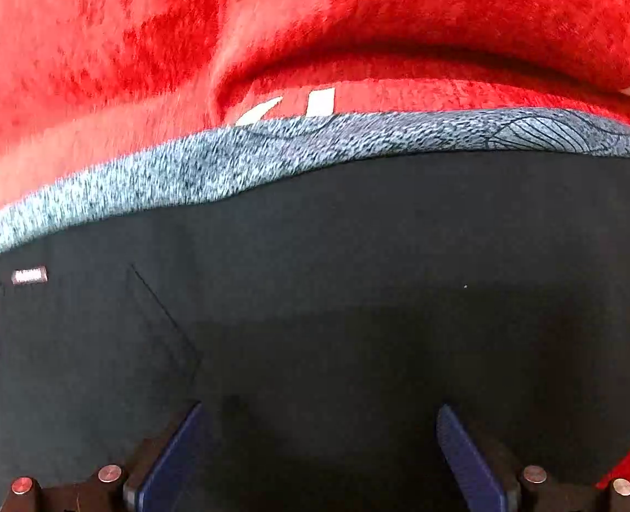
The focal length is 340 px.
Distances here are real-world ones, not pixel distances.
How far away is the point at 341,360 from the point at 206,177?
0.108m

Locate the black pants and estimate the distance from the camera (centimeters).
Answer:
(345, 289), 13.8 centimeters

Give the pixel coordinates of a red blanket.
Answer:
(99, 46)

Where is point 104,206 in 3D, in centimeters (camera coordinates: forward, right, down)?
(16.2, -11.5, -3.2)

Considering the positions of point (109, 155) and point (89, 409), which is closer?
point (89, 409)

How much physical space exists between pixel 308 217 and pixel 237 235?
3.3 cm

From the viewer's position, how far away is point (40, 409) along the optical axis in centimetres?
11.9

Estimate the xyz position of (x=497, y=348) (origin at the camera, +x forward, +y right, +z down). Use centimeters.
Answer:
(12.5, 7.6, 3.6)

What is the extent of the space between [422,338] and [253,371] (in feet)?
0.226

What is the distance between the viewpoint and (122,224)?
0.159 m

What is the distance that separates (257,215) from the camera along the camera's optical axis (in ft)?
0.509

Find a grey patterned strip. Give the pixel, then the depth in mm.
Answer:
(264,149), 163 mm

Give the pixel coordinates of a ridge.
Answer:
[374, 63]

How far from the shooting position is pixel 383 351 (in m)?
0.128

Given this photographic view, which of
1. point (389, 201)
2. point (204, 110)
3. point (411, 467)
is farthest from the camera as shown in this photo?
point (204, 110)

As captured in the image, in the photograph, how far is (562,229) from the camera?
14.4cm

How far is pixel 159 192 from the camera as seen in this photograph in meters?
0.163

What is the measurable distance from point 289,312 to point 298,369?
0.023 metres

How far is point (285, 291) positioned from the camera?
14.0 cm

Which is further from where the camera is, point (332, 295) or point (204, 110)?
point (204, 110)

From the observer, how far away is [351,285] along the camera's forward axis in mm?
138
